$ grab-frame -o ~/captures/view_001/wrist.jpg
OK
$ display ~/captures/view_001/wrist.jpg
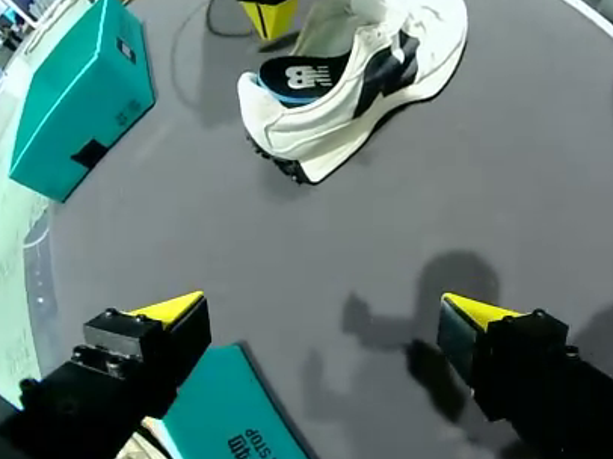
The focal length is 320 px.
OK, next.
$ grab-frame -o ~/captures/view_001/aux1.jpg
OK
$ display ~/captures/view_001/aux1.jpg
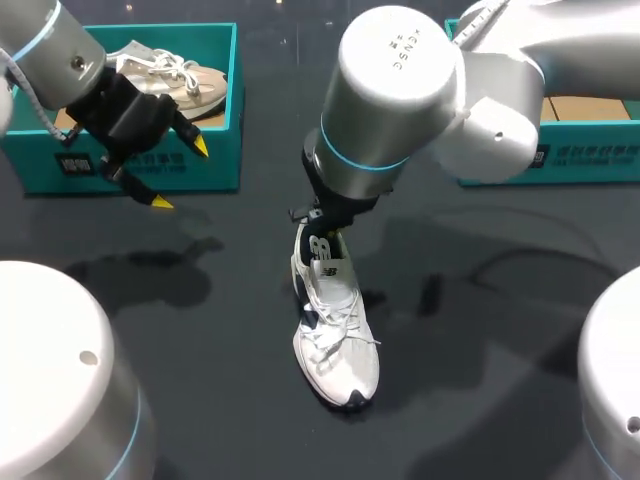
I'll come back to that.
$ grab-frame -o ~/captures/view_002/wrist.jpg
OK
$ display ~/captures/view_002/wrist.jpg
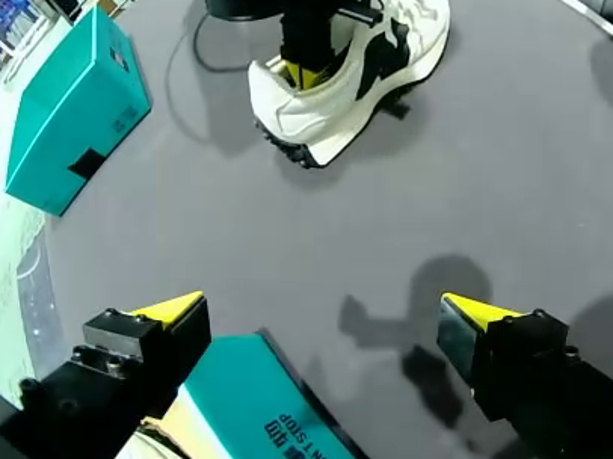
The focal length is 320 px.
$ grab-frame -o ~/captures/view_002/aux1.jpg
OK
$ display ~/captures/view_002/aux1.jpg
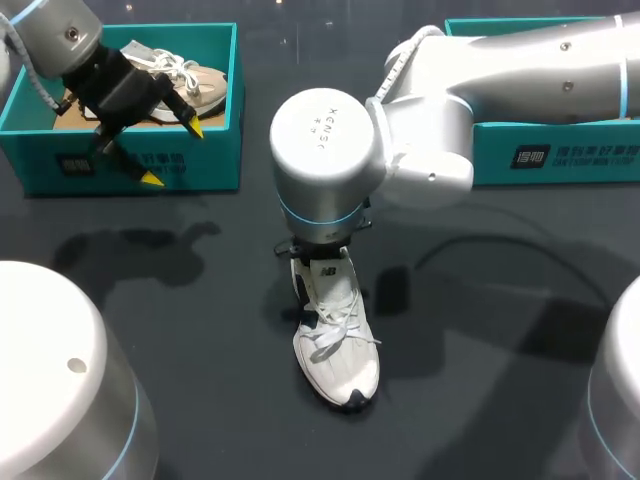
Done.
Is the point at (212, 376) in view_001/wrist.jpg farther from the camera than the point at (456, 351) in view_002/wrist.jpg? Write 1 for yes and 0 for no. 1
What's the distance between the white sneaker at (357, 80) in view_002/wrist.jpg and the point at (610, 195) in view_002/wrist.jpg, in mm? 293 millimeters
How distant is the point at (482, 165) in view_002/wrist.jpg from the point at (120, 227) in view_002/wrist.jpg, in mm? 477 millimeters
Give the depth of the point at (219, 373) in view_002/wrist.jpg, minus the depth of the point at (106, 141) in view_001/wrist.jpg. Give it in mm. -247 millimeters
